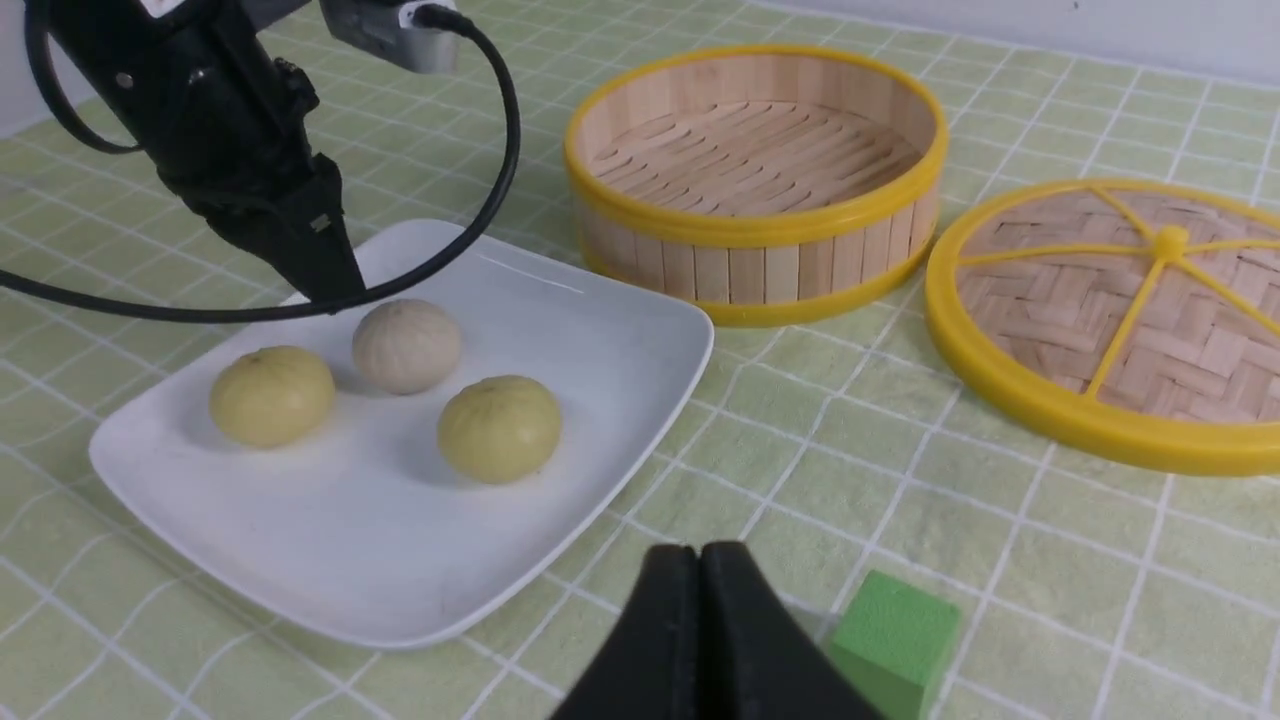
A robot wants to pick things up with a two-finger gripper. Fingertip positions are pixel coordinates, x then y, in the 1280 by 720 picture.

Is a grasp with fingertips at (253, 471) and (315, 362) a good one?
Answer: Yes

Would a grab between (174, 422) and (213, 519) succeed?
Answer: No

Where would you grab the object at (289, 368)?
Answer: [[200, 434], [361, 389]]

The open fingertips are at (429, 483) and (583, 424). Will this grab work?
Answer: Yes

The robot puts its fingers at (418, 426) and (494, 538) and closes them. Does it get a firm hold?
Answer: No

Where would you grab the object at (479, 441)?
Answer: [[437, 481], [570, 411]]

